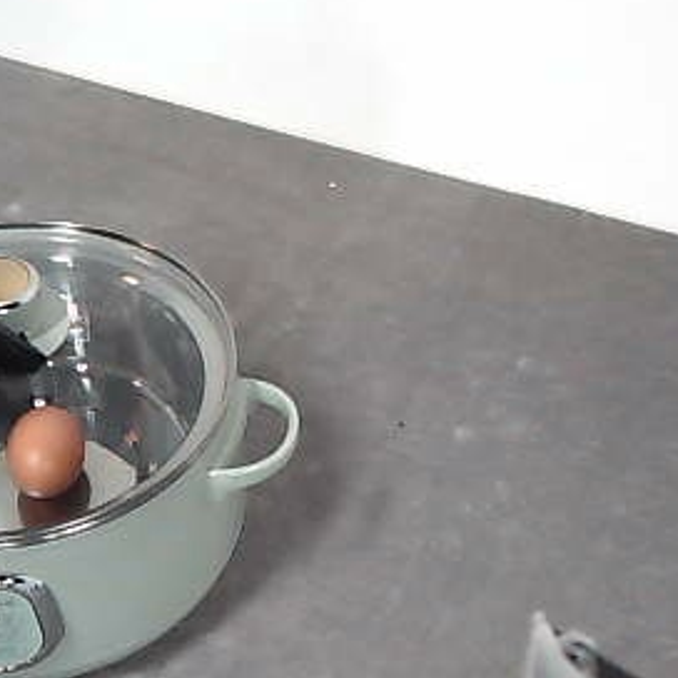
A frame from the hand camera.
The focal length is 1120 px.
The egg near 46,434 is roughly four centimetres across.
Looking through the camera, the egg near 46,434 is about sixty centimetres away.
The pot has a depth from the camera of fifty-one centimetres.
